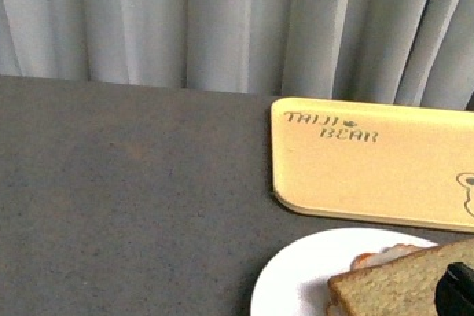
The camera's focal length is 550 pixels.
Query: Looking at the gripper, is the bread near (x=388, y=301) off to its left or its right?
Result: In the photo, the bread near (x=388, y=301) is found to the right of the gripper.
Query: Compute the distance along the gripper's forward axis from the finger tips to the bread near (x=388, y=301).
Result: Ignoring sideways offset, the bread near (x=388, y=301) is ahead of the fingertips along the tool axis by 0.182 m.
